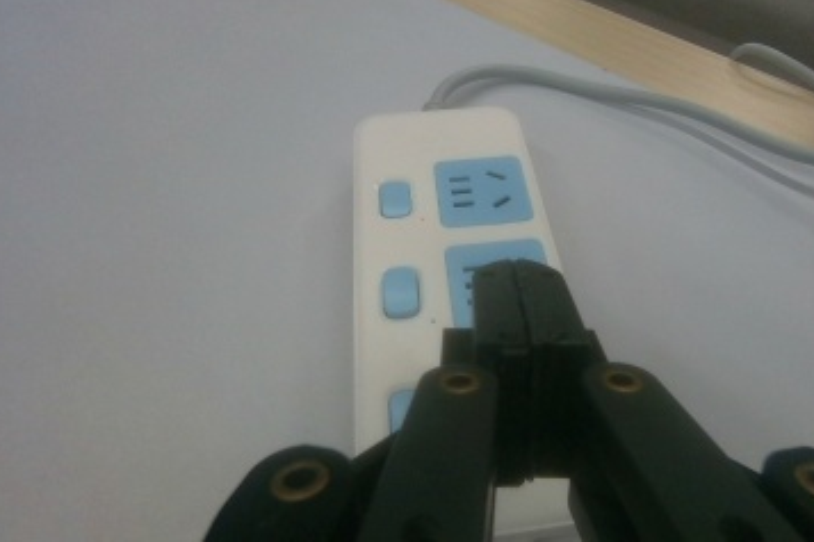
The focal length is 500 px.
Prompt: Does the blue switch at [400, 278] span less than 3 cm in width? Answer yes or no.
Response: yes

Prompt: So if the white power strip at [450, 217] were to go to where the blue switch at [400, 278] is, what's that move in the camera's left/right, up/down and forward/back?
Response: 1.6 cm left; 2.2 cm down; 1.6 cm back

